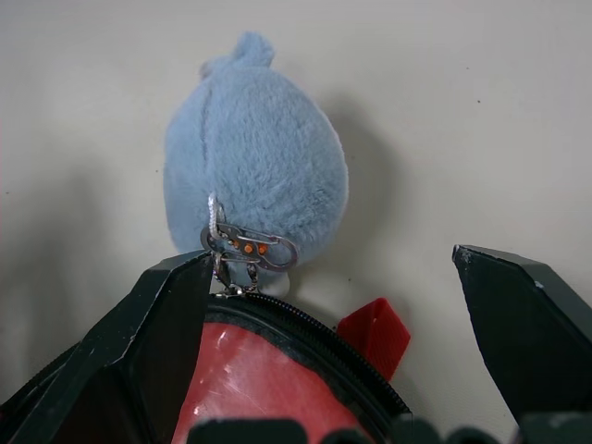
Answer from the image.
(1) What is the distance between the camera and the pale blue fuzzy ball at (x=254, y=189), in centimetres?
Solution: 11cm
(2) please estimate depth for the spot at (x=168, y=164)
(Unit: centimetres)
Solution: 13cm
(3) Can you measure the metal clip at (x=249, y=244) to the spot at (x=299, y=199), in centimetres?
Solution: 2cm
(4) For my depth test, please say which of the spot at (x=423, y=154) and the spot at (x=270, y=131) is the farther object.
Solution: The spot at (x=423, y=154)
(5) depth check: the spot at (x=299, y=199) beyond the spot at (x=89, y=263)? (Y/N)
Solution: N
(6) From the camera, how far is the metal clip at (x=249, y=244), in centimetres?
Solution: 12cm
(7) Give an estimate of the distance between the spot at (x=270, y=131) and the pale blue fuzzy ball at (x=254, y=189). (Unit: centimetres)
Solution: 2cm
